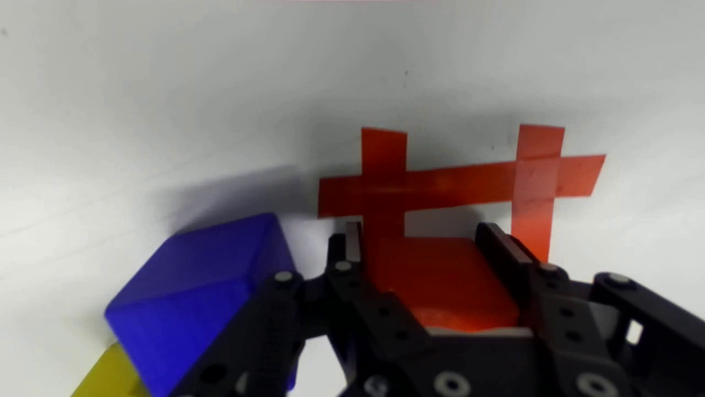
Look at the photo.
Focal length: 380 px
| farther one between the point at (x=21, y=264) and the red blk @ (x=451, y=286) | the point at (x=21, y=264) |
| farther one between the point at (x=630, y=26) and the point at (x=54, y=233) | the point at (x=54, y=233) |
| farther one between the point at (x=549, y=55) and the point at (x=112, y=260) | the point at (x=112, y=260) |
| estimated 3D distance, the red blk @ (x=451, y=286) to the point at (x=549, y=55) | 9.3 centimetres |
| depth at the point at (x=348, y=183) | 15.7 centimetres |
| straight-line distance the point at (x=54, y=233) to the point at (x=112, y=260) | 2.5 centimetres |
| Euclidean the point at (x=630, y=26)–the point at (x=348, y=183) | 11.9 centimetres |
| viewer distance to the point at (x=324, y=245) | 16.7 centimetres |
